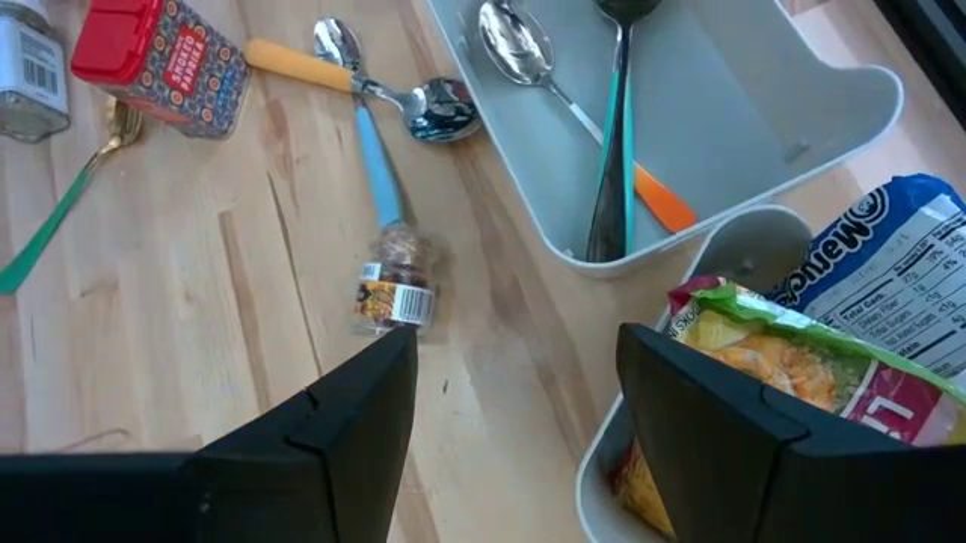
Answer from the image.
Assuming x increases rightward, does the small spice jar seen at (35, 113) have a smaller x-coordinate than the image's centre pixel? Yes.
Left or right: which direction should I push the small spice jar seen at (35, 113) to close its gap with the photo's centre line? Right.
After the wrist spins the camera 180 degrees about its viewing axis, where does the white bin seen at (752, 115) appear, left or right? Left.
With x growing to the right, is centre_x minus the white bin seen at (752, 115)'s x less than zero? Yes.
